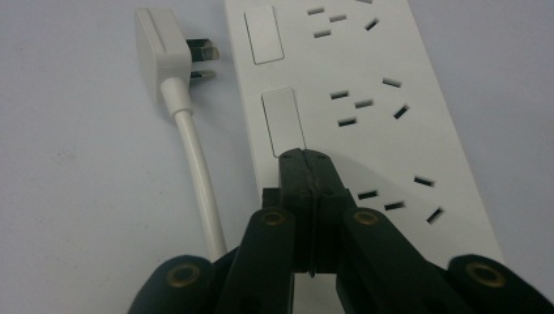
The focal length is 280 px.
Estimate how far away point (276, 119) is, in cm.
11.9
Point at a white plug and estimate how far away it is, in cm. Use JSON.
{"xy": [167, 54], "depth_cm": 12.0}
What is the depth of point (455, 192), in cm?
10.8
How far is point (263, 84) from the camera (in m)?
0.124
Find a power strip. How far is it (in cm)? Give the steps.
Location: (342, 98)
Endpoints: (252, 150), (449, 114)
Size in pixels = sqrt((449 - 252)^2 + (150 - 114)^2) = 200 px
Actual size: about 8.2 cm
Distance from the camera = focal length * actual size / size in pixels = 280 * 8.2 / 200 = 11.5 cm
